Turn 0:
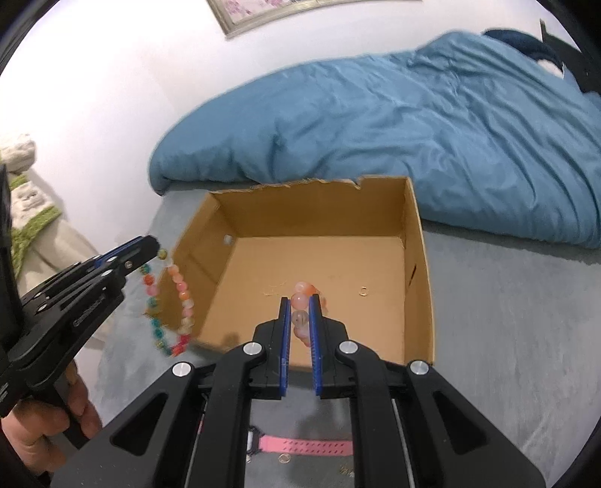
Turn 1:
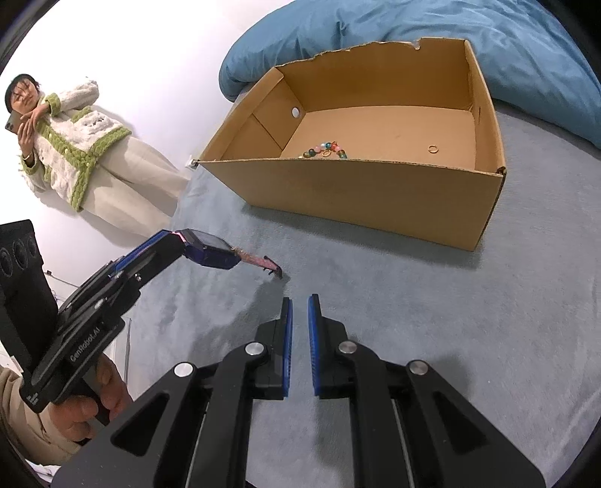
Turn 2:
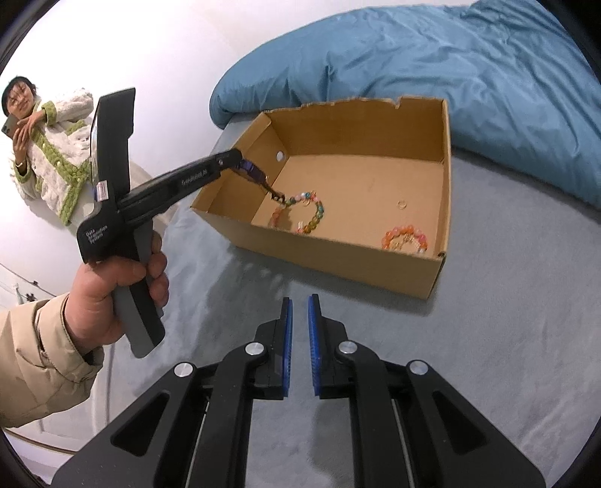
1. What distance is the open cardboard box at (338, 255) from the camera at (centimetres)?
20.4 centimetres
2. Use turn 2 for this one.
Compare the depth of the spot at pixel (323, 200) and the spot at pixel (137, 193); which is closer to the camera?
The spot at pixel (137, 193)
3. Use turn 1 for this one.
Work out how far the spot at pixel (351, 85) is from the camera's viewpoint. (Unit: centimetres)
28.2 centimetres
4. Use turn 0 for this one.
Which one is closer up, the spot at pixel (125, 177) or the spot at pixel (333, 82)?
The spot at pixel (333, 82)
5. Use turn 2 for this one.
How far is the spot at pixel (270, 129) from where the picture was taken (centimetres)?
37.9 centimetres
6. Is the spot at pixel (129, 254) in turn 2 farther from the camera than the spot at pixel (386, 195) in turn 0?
No
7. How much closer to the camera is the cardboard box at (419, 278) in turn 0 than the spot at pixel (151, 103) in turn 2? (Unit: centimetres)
78.0 centimetres
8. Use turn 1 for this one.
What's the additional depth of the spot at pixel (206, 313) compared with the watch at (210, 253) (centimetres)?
14.8 centimetres
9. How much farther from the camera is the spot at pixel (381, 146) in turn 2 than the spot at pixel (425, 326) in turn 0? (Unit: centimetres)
16.0 centimetres
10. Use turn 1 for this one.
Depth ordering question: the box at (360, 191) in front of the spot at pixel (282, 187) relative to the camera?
Yes
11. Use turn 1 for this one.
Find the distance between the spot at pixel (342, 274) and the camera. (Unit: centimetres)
23.1 centimetres
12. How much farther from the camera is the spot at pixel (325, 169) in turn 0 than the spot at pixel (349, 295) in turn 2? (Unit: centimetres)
9.2 centimetres
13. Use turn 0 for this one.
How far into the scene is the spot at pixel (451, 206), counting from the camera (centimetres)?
27.3 centimetres
